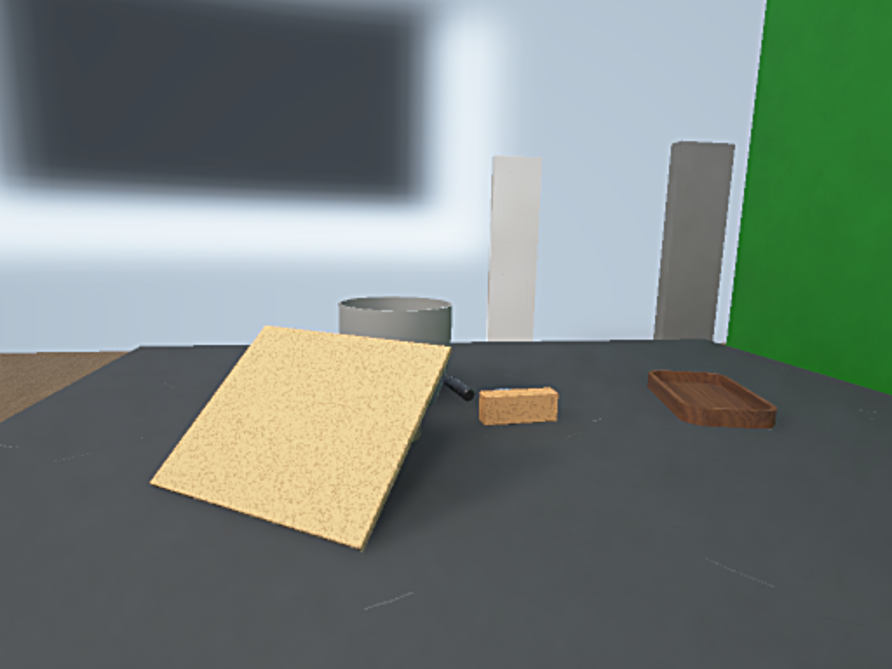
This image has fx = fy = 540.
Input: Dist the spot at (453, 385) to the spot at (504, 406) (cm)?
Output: 9
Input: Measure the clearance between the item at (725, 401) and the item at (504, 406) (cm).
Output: 10
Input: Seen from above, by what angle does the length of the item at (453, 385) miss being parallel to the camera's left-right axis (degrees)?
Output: 70
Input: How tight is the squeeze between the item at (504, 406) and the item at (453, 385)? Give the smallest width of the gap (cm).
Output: 5
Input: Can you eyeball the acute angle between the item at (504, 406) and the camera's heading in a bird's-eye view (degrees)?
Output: 75
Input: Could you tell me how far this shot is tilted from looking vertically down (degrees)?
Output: 80
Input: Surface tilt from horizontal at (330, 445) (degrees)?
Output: 39
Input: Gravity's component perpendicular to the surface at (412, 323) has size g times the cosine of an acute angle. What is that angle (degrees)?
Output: 89
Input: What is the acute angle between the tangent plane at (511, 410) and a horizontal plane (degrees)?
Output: 90
